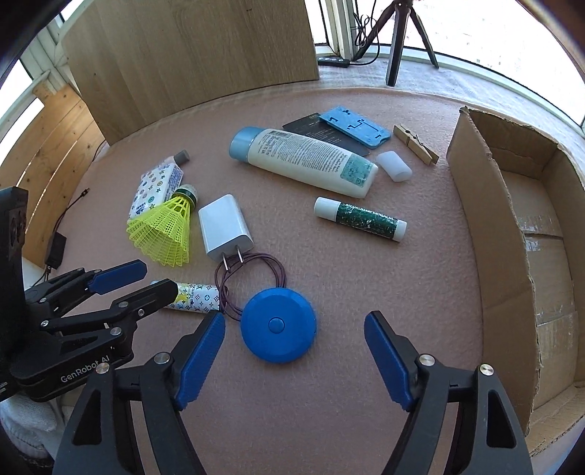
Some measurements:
> need width of the round blue tape measure at (279,322)
Use a full sentence.
Measured across, the round blue tape measure at (279,322) comes to 4.9 cm.
> closer one? the round blue tape measure at (279,322) / the wooden clothespin at (411,139)
Use a full sentence.
Checking the round blue tape measure at (279,322) against the wooden clothespin at (411,139), the one with less depth is the round blue tape measure.
> What distance is there between the round blue tape measure at (279,322) and the wooden clothespin at (411,139)? Use a full sentence.
A string stretched from the round blue tape measure at (279,322) to the wooden clothespin at (411,139) would measure 20.4 cm.
